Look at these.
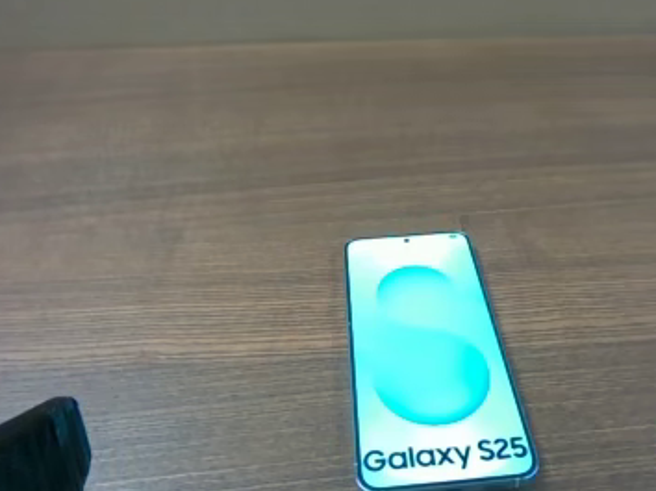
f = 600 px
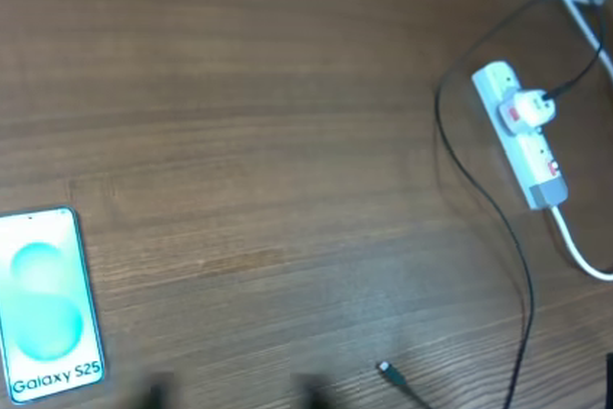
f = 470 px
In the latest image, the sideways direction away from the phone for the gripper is right.
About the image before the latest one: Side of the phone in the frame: right.
